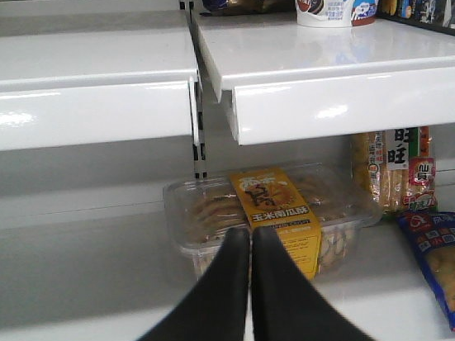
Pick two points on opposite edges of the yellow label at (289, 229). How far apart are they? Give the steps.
Physical size ~ 15.1 cm
Edge pixels: (248, 172), (317, 268)
Apparent size = sqrt((317 - 248)**2 + (268 - 172)**2) = 118 px
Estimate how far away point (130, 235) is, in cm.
58.3
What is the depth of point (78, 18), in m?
0.464
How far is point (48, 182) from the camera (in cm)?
59.4
